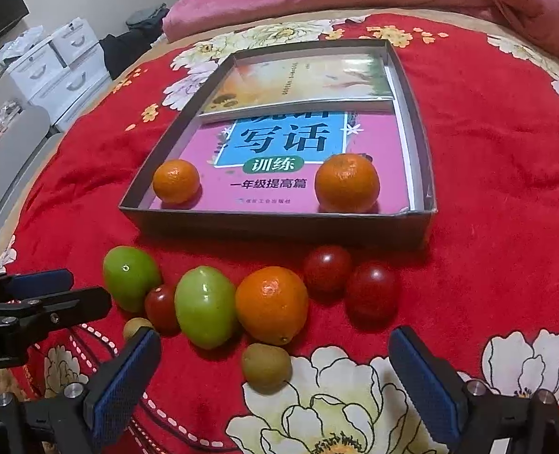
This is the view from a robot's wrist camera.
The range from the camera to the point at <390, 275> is 14 centimetres.
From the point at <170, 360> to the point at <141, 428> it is 6 centimetres.
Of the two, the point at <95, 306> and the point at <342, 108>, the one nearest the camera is the point at <95, 306>.
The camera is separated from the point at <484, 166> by 18 centimetres.
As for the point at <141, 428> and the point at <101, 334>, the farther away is the point at <101, 334>.
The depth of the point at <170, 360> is 16 centimetres.
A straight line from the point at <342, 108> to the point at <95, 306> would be 26 centimetres long.
